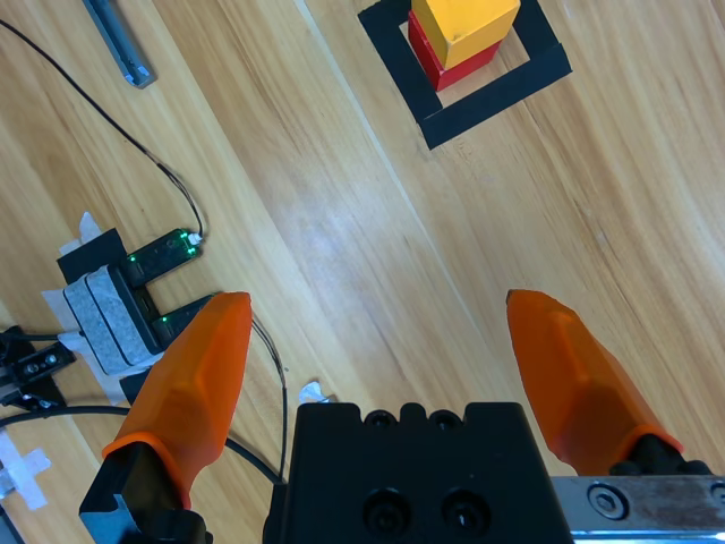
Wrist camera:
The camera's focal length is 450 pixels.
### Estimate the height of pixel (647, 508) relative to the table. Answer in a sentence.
It's 240mm up.

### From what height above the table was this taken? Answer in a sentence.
It's 311mm up.

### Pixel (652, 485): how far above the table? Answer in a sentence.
Its height is 236mm.

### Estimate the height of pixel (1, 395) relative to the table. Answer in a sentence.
It's 36mm up.

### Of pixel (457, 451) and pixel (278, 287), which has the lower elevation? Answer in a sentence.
It's pixel (278, 287).

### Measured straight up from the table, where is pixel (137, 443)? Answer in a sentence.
Its height is 237mm.

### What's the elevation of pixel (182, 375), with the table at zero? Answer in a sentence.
It's 220mm up.

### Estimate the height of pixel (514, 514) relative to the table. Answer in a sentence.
It's 250mm up.

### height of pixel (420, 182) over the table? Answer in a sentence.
It's 0mm up.

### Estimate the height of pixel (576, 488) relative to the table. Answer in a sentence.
Its height is 238mm.

